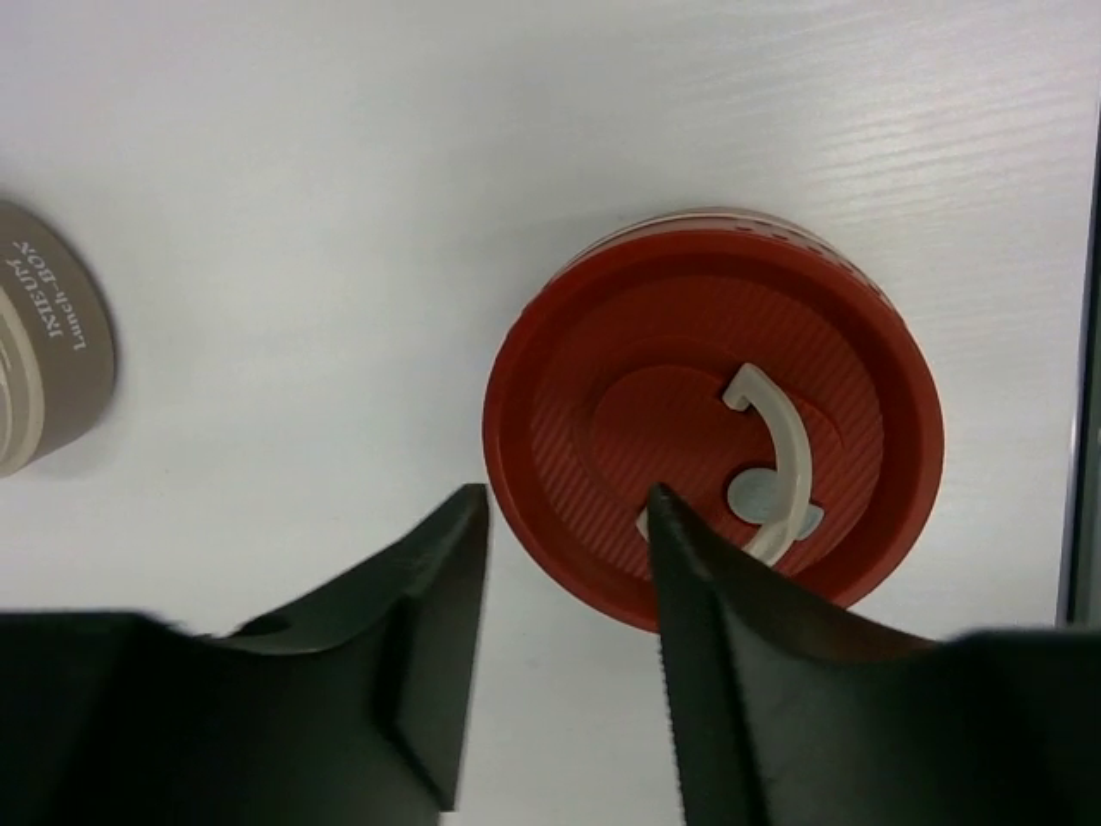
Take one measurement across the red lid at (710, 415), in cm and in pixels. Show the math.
Actual size ≈ 11.0 cm
Opposite edges: (486, 444), (933, 388)
Size in pixels = √((933 − 486)² + (444 − 388)²) = 450 px
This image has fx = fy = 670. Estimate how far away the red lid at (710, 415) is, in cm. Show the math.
Depth = focal length × actual size / size in pixels = 670 × 11.0 / 450 = 16.4 cm
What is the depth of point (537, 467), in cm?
19.0
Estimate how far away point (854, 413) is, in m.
0.161
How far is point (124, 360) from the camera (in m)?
0.287
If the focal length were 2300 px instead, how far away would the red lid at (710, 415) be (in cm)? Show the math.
Depth = focal length × actual size / size in pixels = 2300 × 11.0 / 450 = 56.2 cm
